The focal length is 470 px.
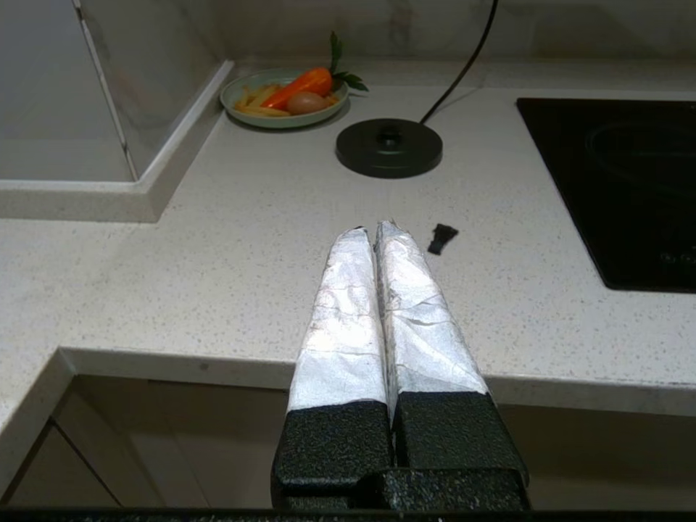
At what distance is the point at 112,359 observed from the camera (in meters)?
0.397

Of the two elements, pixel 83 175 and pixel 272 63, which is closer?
pixel 83 175

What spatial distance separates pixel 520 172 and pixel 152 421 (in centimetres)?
52.5

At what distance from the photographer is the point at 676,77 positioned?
781 mm

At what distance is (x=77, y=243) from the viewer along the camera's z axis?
0.497 m

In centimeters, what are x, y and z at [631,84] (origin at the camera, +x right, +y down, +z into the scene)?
(46.0, -28.7, 78.5)

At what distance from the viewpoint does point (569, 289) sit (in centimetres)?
44.9

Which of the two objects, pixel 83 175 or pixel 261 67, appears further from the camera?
pixel 261 67

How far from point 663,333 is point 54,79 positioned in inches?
23.36

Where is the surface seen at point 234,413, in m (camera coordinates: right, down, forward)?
(-0.115, 0.154, 0.470)

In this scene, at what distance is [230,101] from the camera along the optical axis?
0.734 meters

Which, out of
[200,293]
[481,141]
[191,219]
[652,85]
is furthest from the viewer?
[652,85]

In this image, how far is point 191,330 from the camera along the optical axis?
406 millimetres

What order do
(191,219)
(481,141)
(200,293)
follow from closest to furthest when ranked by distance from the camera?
(200,293) → (191,219) → (481,141)

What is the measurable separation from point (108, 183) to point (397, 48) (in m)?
0.524

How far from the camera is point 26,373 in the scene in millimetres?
369

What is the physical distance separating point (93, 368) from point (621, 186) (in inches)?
23.72

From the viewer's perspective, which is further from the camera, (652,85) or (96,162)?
(652,85)

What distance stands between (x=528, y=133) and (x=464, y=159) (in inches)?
4.82

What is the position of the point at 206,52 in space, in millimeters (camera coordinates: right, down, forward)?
(-218, -320, 719)

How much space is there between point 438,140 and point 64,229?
471 millimetres

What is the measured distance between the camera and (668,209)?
21.11 inches

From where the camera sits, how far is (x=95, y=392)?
462 millimetres
